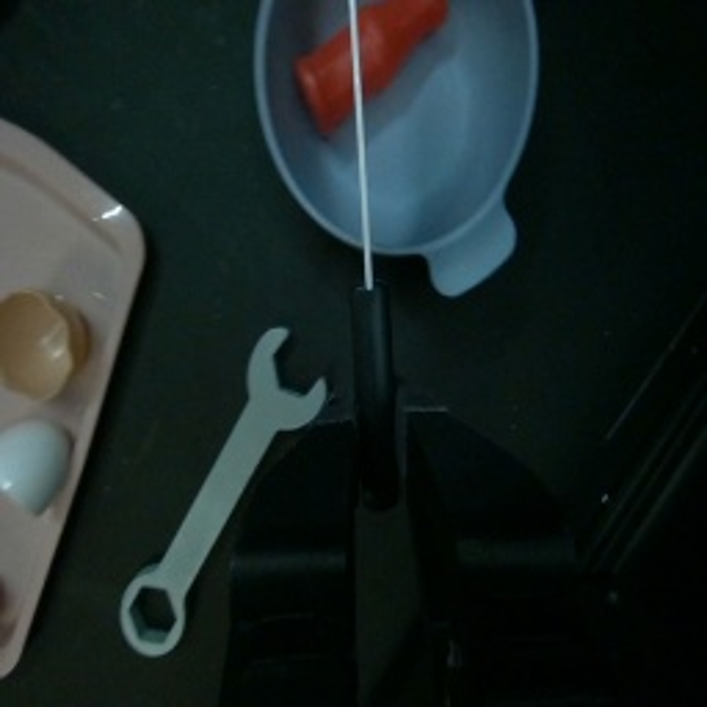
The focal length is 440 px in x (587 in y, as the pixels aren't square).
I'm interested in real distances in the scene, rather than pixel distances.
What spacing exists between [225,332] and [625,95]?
8.52 inches

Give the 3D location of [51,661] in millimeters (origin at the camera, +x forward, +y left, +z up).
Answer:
(224, 159, -121)

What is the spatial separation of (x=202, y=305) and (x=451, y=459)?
155 millimetres

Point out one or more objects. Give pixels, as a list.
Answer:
- pale wrench (222, 492)
- grey-blue bowl (457, 180)
- cleaver (365, 211)

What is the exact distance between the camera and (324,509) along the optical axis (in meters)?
0.079

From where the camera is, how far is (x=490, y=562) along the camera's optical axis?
0.234ft

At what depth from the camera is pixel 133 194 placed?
20.6 cm

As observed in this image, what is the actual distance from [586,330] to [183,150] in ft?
0.688

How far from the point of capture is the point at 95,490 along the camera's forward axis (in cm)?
22.1

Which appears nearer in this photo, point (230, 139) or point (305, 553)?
point (305, 553)

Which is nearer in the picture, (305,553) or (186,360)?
(305,553)

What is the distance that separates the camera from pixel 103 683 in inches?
8.92

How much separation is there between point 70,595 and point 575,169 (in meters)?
0.303

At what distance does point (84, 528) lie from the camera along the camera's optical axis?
22.0 cm

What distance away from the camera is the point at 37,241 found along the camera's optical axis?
20.4 centimetres

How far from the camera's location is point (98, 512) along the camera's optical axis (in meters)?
0.219

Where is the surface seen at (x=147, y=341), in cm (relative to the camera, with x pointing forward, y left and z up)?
(21.3, 10.2, 0.4)
